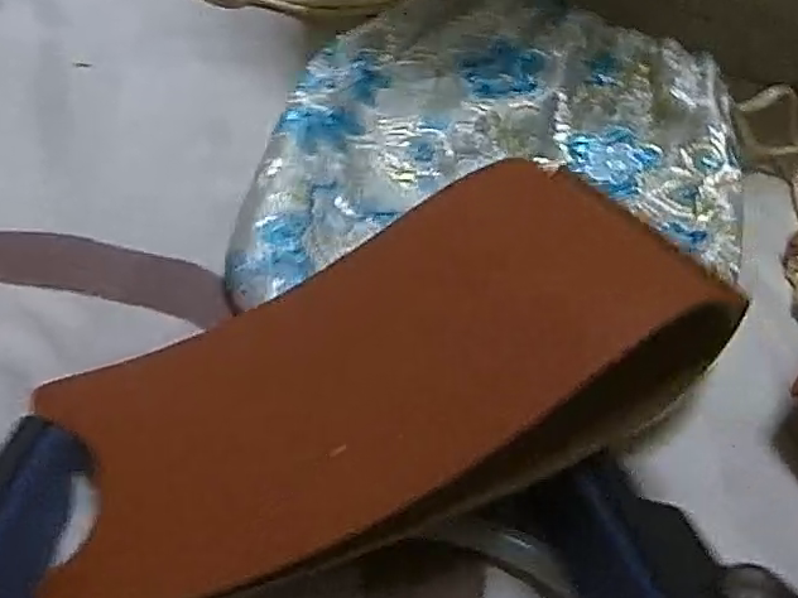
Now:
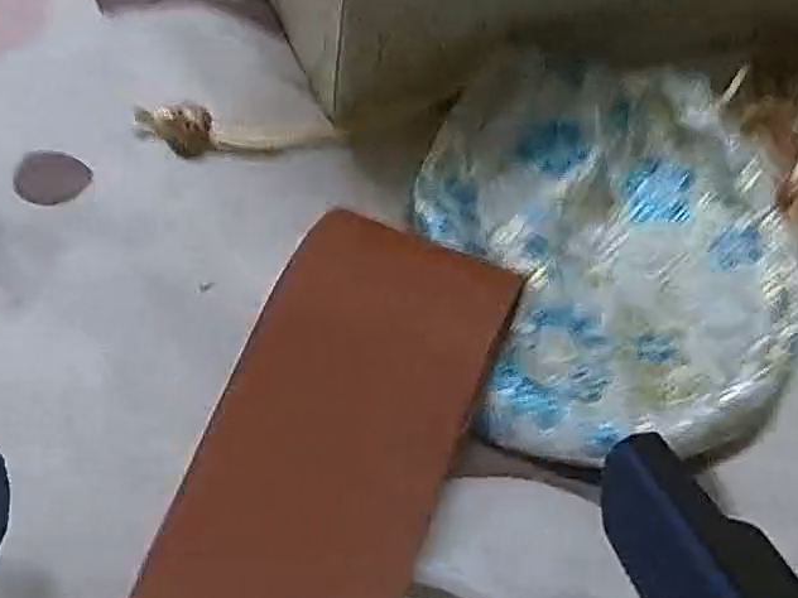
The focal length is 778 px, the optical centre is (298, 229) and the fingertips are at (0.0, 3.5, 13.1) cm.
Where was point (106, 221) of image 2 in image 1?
[48, 1]
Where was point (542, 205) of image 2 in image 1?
[454, 115]
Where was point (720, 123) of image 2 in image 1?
[720, 115]
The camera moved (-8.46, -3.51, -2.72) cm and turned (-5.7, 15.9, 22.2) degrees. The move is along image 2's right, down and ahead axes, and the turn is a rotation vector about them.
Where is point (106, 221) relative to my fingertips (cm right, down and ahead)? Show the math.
Match in image 1: (48, 1)
Lens distortion: noticeable, but triangulation still works here
With the camera's turn undone = (48, 1) rotated by (5.7, -15.9, -22.2) degrees = (-333, 53)
Shift in x = -333 - 106 = -439 px
Pixels from centre = -333 - 298 = -631 px
Depth = (focal length * move right - pixels from centre * move ahead) / shift = (778 * (-8.46) - (-631) * (-2.72)) / (-439) = (-6581.88 - 1716.32) / (-439) = -8298.2 / (-439) = 18.9 cm
Right of the camera = (x - centre x) * depth / focal length = (106 - 298) * 18.9 / 778 = -4.7 cm
Down from the camera = (y - centre y) * depth / focal length = (221 - 229) * 18.9 / 778 = -0.2 cm
Offset = (right, down, depth) - fingertips = (-4.7, -0.2, 18.9) - (0.0, 3.5, 13.1) = (-4.7, -3.7, 5.8) cm
Between the fingers? no
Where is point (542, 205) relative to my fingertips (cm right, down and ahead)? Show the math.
Match in image 1: (454, 115)
Lens distortion: small
With the camera's turn undone = (454, 115) rotated by (5.7, -15.9, -22.2) degrees = (172, 27)
Shift in x = 172 - 542 = -370 px
Pixels from centre = 172 - 298 = -126 px
Depth = (focal length * move right - pixels from centre * move ahead) / shift = (778 * (-8.46) - (-126) * (-2.72)) / (-370) = (-6581.88 - 342.72) / (-370) = -6924.6 / (-370) = 18.7 cm
Right of the camera: about 6.1 cm
Down from the camera: about -0.6 cm
Offset = (right, down, depth) - fingertips = (6.1, -0.6, 18.7) - (0.0, 3.5, 13.1) = (6.1, -4.1, 5.6) cm
Between the fingers? no
